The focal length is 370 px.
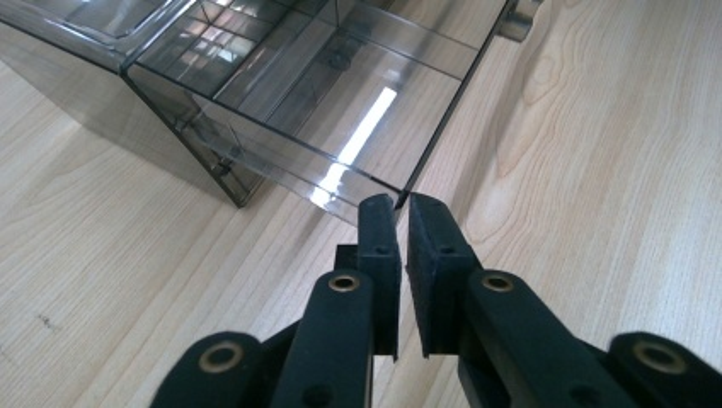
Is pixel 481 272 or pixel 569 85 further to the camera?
pixel 569 85

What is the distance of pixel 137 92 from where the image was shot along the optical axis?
120 mm

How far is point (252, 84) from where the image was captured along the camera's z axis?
178 millimetres

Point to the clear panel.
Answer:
[375, 128]

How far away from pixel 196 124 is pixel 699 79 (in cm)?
29.0

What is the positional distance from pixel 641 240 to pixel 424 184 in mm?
113

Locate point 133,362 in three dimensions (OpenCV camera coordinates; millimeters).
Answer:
(-109, 76, 175)

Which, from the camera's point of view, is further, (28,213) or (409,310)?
(28,213)

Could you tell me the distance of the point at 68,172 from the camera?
8.77 inches

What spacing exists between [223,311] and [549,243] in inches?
6.61

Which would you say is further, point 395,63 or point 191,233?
point 395,63

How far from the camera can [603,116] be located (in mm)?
220

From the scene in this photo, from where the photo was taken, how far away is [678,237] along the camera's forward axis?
0.614 ft

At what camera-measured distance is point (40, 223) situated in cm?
20.9

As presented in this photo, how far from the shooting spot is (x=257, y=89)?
0.598 ft

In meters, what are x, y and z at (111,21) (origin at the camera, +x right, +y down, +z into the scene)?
(-0.083, -0.061, 0.121)

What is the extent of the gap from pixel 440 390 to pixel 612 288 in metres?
0.097

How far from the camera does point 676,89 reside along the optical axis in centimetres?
22.6
